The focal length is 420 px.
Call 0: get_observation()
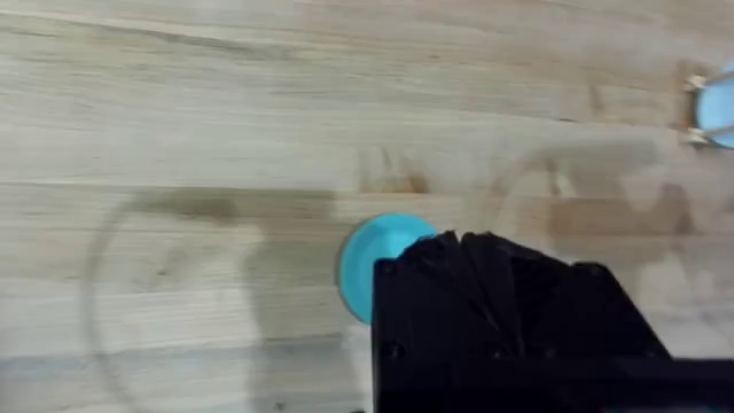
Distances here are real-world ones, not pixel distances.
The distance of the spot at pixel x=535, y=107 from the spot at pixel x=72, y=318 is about 497 millimeters.
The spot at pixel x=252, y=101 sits 391 millimeters from the camera.
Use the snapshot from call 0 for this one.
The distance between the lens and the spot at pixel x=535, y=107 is 475 millimeters.
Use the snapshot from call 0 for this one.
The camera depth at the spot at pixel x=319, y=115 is 407 millimeters.
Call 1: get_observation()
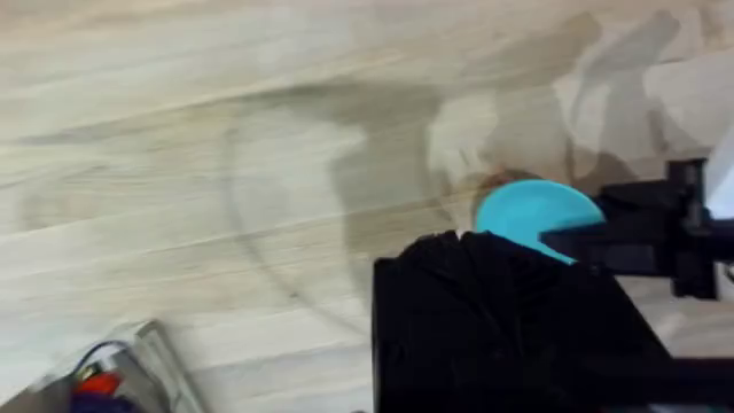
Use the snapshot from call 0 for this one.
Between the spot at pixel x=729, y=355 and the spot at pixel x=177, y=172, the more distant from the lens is the spot at pixel x=729, y=355.
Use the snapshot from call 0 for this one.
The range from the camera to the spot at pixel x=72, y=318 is 341 millimeters.
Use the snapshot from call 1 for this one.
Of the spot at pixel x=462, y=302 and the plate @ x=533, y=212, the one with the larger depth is the plate @ x=533, y=212.
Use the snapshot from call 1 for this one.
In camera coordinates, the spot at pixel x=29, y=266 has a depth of 440 millimeters.
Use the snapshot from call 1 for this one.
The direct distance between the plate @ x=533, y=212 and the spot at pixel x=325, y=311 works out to 237 millimeters.
